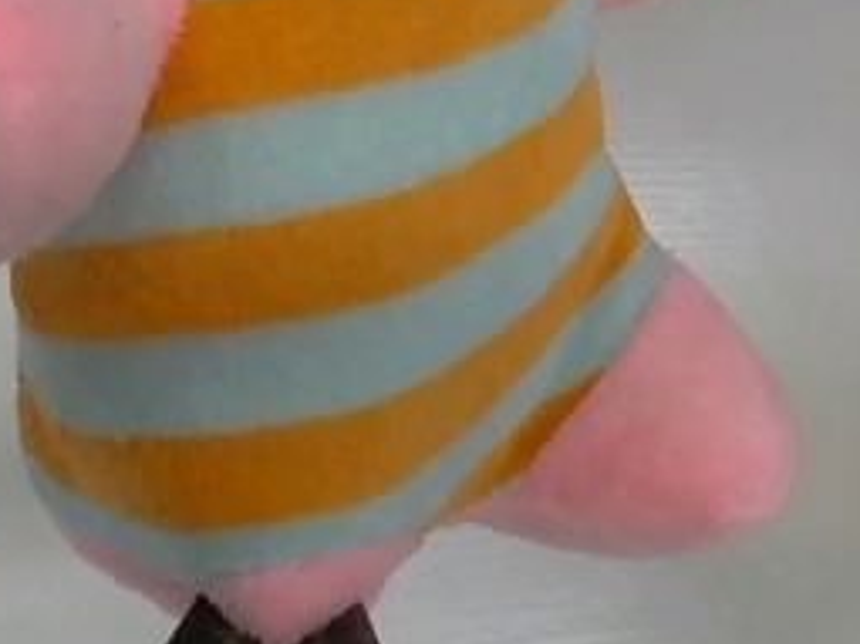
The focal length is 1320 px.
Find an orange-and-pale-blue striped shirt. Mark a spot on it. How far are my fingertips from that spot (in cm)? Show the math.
Where the fingertips would meet: at (288, 604), depth ≈ 14.9 cm
Orange-and-pale-blue striped shirt: at (365, 264), depth ≈ 11.6 cm
Ahead = object depth − fingertip depth = 11.6 − 14.9 = -3.3 cm
Right of the fingertips ≈ 0.8 cm
Down from the fingertips ≈ -3.3 cm
Distance = √(ahead² + right² + down²) = √((-3.3)² + 0.8² + (-3.3)²) = 4.7 cm
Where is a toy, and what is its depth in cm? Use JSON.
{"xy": [231, 62], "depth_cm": 10.7}
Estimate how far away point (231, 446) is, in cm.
12.1
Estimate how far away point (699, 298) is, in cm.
15.8
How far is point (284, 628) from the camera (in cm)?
12.3
